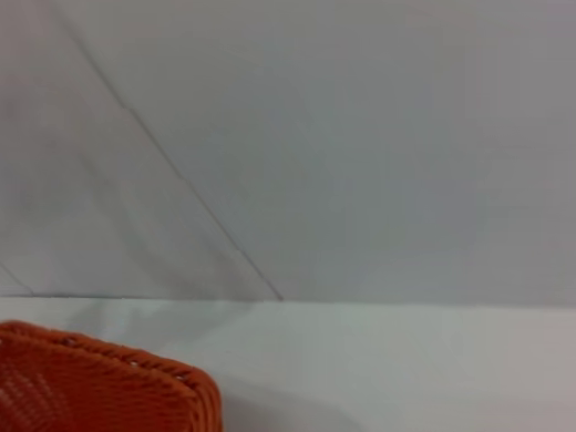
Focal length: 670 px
Which of the surface at (177,316) and the surface at (361,212) is at the greater distance from the camera? Reply in plain English.
Answer: It's the surface at (177,316).
camera to the surface at (425,182) distance pls
Reply in plain English.
Answer: That's 32.6 cm.
At what distance from the camera does the surface at (487,4) appear? Reply in plain English.
Answer: Somewhere near 24.6 cm.
Identify whichever of the surface at (432,408) and the surface at (465,44) lies farther from the camera. Reply in plain English.
Answer: My answer is the surface at (432,408).
i need the depth for the surface at (436,182)
Reply in plain English.
Answer: I'd estimate 32.2 cm.
Find the real distance, not the image one, between the surface at (432,408) and the surface at (425,182). Reply in plain English.
Answer: They're about 11.6 cm apart.
